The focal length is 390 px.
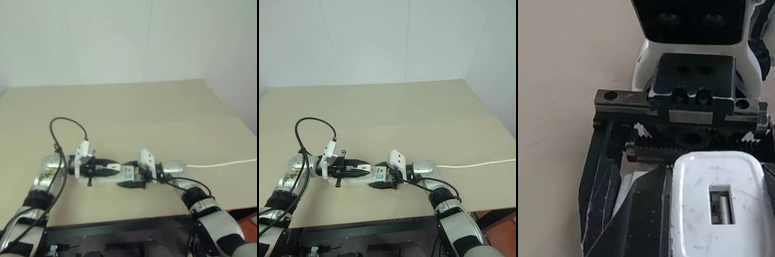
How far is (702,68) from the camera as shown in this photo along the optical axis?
0.547ft

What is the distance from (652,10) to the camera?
0.15m

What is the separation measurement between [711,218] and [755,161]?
0.02 metres

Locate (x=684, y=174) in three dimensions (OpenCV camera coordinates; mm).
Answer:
(9, 11, 94)

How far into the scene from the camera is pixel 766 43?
235 millimetres

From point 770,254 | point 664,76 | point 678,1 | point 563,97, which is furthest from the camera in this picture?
point 563,97

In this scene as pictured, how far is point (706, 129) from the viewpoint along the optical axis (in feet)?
0.55

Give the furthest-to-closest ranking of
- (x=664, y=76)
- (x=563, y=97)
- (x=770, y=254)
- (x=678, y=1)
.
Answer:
1. (x=563, y=97)
2. (x=664, y=76)
3. (x=678, y=1)
4. (x=770, y=254)

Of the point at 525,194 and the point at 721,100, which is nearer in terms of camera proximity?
the point at 721,100

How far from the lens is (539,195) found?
19.6 centimetres

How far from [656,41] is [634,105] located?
0.03m

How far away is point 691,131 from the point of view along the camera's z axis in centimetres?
16.9

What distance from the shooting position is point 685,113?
0.531 ft

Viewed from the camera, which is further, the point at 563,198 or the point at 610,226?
the point at 563,198

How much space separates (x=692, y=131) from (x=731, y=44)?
0.04 m

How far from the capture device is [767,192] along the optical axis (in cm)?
8.7

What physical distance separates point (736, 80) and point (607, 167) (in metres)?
0.07

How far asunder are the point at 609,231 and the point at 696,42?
0.369ft

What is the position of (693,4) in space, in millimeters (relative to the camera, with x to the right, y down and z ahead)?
(17, -44, 138)

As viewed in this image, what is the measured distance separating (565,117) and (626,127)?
92 mm

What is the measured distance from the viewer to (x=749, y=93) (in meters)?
0.19

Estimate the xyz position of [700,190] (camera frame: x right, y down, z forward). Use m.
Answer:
(0.013, 0.014, 0.088)

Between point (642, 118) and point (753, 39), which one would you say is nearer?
point (642, 118)
